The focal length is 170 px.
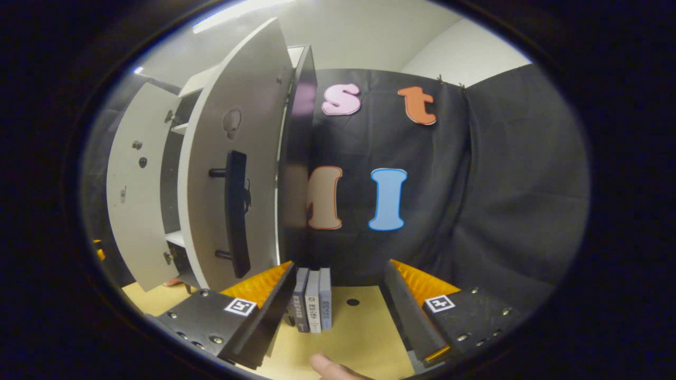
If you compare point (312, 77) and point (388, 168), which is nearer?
point (312, 77)

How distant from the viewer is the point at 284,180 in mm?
317

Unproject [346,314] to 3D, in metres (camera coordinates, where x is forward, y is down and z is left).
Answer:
(0.496, 0.530, -0.030)

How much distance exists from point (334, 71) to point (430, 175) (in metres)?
0.77

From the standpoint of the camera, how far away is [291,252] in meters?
0.39

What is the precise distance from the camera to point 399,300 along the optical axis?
0.09 m

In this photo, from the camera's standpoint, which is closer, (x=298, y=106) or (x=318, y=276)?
(x=298, y=106)

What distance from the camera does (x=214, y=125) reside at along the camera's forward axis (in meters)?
0.14

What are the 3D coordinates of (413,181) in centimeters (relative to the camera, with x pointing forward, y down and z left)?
(67.9, -6.3, -32.1)

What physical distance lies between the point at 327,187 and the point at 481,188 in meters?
0.73

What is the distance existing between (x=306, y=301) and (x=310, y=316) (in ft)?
0.26

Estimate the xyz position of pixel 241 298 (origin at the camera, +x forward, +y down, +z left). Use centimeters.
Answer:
(6.5, 6.7, 5.5)

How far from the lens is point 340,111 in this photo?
2.179ft

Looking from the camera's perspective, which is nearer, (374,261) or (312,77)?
(312,77)

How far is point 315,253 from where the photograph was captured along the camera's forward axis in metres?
0.71

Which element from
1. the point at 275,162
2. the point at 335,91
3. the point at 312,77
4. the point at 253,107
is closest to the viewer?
the point at 253,107

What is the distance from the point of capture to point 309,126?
0.54 metres

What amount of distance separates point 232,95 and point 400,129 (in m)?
0.69

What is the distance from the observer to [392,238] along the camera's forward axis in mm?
694

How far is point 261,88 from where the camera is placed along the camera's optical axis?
20.5 cm

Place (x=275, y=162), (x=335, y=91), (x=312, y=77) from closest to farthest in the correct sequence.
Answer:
(x=275, y=162), (x=312, y=77), (x=335, y=91)

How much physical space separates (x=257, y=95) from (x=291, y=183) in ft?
0.74

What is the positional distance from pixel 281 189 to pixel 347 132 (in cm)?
47.9
